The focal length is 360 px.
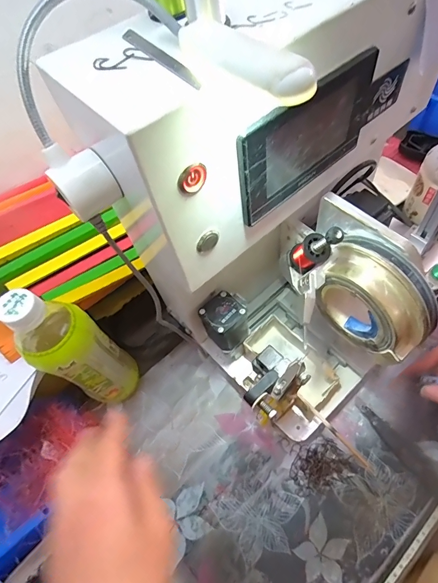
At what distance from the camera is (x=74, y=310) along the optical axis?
342 mm

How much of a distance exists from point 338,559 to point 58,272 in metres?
0.429

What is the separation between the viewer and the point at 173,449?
0.428 m

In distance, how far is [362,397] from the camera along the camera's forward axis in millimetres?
427

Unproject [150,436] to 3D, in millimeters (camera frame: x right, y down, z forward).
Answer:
(-82, 179, 440)

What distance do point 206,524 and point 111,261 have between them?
315 millimetres

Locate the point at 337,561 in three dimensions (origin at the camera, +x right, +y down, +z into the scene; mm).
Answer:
(121, 275, 345)

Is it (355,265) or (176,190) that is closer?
(176,190)

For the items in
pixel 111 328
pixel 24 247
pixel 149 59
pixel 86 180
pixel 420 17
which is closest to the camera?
pixel 149 59

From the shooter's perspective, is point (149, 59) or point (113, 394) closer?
point (149, 59)

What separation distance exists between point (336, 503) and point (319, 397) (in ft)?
0.366

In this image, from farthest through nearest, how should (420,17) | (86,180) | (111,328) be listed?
(111,328) > (420,17) > (86,180)

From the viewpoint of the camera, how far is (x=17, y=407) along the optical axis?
0.387m

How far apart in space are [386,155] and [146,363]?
541 mm

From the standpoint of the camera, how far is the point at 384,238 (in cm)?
29.3

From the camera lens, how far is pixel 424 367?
35.0 cm

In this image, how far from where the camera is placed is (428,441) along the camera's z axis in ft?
1.273

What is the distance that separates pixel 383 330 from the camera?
0.301 metres

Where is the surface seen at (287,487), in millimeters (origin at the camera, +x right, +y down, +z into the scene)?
(77, 220, 387)

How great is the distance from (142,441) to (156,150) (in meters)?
0.358

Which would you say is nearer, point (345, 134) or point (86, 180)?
point (86, 180)

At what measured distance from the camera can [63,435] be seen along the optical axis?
15.49 inches

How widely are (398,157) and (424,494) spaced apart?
51.8cm
